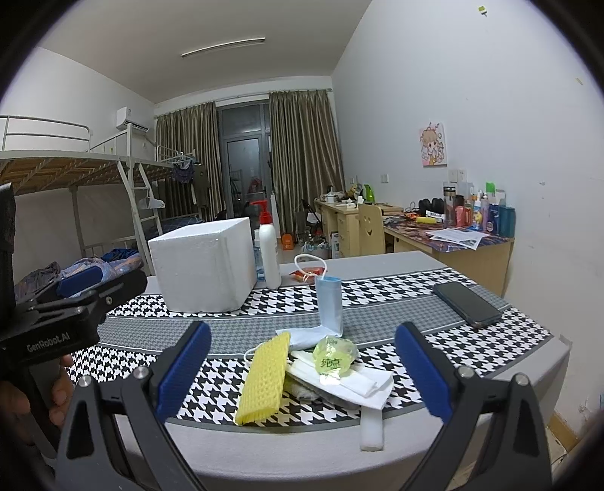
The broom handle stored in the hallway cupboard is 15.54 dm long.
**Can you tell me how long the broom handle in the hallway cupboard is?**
15.54 dm

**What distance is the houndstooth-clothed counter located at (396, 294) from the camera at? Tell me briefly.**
Looks like 0.44 metres.

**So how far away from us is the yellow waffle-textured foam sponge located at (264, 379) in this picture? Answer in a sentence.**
Its depth is about 0.21 metres.

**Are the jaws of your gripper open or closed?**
The jaws are open.

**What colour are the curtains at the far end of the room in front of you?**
The curtains are olive-brown.

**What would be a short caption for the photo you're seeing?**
Gripper over a cluttered table in a dorm room

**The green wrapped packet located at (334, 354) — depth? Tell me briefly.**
0.23 metres or so.

